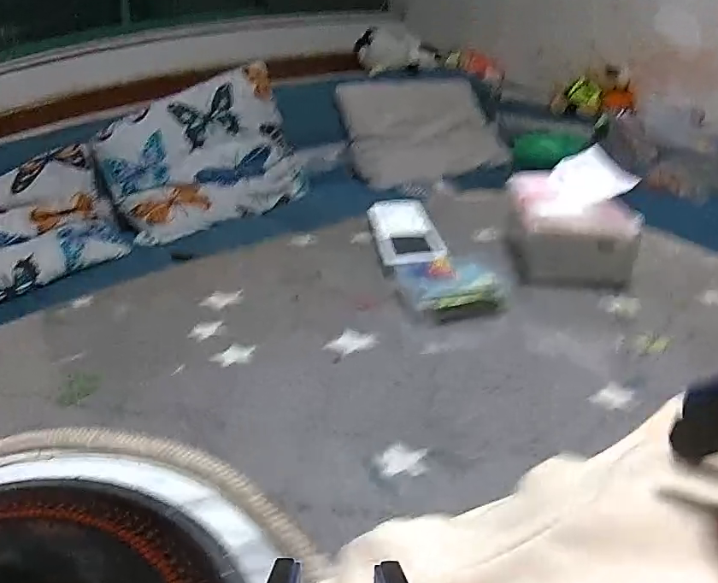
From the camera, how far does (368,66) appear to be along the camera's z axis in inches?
97.37

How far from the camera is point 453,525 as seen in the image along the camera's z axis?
0.210 meters

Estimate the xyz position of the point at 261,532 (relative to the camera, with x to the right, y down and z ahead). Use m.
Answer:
(-0.040, 0.098, 0.244)

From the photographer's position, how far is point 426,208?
0.645 meters

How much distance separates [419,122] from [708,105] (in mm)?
1060

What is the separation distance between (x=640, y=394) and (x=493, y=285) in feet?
0.437

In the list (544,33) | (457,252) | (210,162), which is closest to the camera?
(457,252)

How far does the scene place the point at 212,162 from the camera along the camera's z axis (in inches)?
75.30

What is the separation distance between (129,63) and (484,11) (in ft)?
5.057

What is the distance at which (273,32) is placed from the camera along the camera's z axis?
264.4 cm

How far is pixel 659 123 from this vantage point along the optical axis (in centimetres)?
189.3

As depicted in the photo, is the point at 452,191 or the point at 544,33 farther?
the point at 544,33

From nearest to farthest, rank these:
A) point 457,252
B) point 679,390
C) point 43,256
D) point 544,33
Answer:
point 679,390 → point 457,252 → point 43,256 → point 544,33

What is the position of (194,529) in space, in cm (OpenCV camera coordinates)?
(-7.0, 9.9, 24.8)

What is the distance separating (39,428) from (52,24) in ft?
8.526

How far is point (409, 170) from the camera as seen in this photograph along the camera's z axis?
2.200 m

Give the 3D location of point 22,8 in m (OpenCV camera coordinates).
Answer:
(-1.357, -1.264, 2.214)

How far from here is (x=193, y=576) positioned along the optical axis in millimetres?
223

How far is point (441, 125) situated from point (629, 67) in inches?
30.36

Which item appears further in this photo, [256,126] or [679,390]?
[256,126]

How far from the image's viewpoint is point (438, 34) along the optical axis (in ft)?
9.739

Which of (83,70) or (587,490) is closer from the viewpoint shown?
(587,490)

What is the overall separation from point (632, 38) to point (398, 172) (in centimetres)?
106.1
